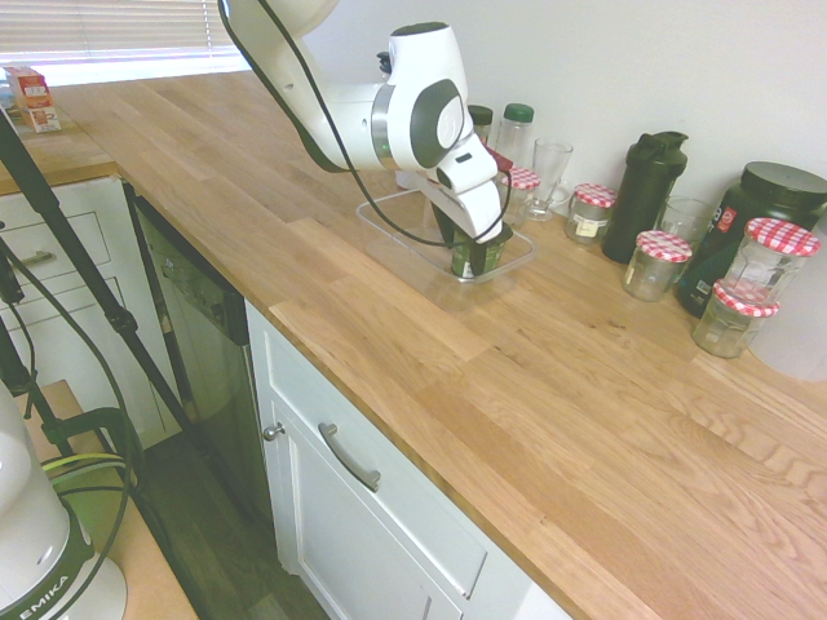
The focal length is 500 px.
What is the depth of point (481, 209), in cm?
64.1
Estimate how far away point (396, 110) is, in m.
0.53
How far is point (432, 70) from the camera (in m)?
0.55
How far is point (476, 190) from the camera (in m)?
0.64
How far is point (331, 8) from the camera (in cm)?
38.4
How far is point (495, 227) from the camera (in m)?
0.66
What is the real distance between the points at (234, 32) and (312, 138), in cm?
14.8
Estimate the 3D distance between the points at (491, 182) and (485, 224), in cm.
5.2
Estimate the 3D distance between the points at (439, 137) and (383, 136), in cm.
6.1
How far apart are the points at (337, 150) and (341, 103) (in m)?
0.05
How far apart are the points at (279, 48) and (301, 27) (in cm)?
5.0
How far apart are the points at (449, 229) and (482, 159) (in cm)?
19.3
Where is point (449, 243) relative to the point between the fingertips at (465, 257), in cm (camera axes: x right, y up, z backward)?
-2.6, 2.6, -2.1
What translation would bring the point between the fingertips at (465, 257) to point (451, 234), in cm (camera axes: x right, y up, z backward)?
-2.2, 3.9, -1.2
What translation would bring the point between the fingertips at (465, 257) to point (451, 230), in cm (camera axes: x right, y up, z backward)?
-2.2, 4.5, -0.7
